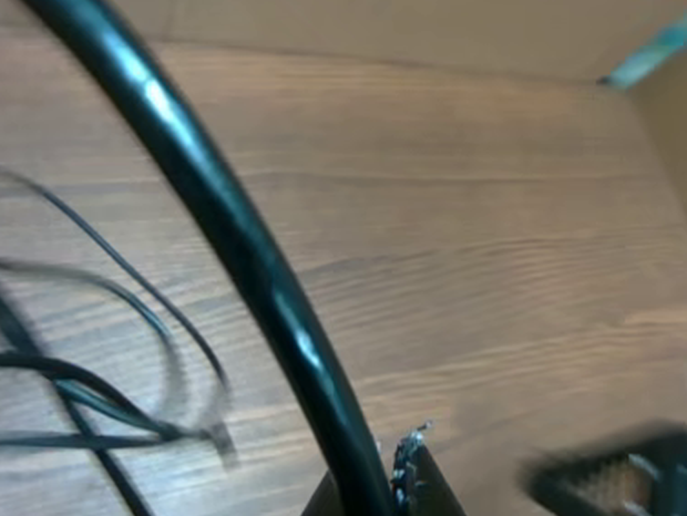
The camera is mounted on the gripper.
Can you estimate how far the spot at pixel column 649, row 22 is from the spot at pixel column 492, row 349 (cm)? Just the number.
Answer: 53.9
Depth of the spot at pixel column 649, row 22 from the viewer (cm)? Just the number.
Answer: 80.0
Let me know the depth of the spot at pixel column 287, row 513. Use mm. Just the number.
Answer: 476
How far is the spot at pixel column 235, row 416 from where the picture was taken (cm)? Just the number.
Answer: 49.1
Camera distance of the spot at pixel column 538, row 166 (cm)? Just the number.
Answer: 78.2
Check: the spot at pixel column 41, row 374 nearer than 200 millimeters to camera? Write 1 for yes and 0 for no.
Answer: 0
